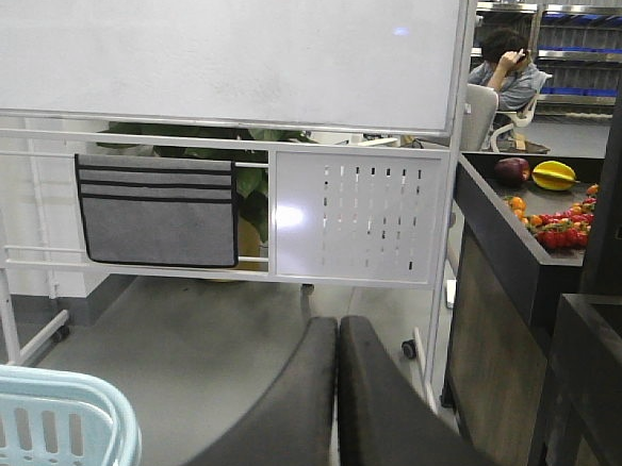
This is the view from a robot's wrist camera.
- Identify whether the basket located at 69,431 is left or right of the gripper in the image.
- left
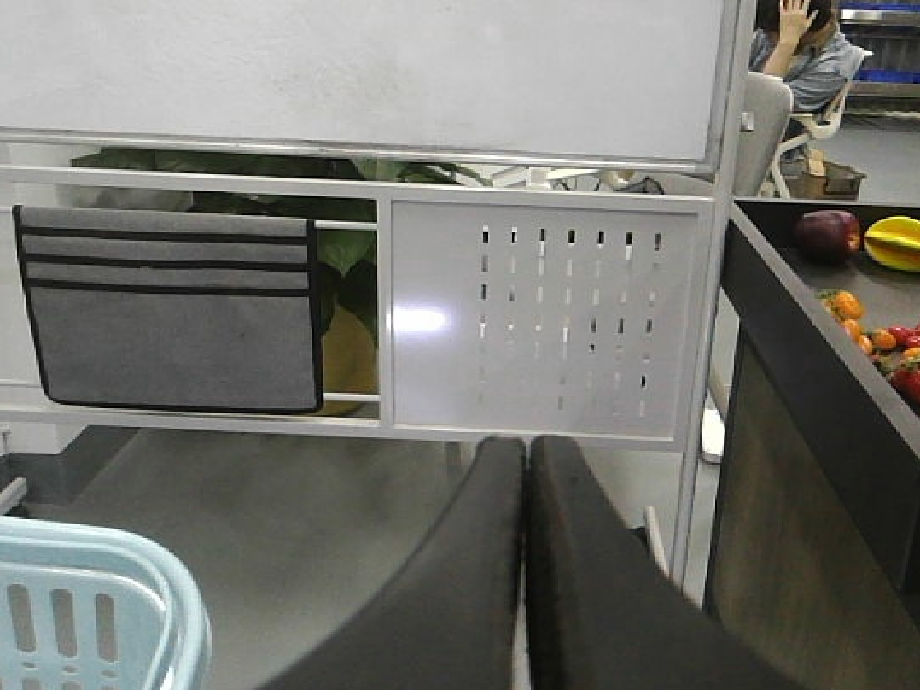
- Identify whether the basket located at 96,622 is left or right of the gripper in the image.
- left
